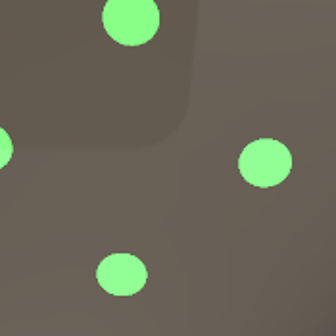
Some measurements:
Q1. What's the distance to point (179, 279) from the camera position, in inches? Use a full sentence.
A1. From where the picture was taken, point (179, 279) is about 4.6 inches away.

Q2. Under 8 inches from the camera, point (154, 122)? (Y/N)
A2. Y

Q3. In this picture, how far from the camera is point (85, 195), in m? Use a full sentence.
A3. Relative to the camera, point (85, 195) sits at a depth of 0.113 metres.

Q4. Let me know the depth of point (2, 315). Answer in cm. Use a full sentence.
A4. From the viewpoint of this photo, point (2, 315) is 12.0 centimetres away.

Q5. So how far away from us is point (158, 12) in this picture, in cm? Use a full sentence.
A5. The distance from the camera to point (158, 12) is 10.4 centimetres.

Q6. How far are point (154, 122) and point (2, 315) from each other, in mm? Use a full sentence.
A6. Taking depth into account, point (154, 122) and point (2, 315) are 32 millimetres apart.

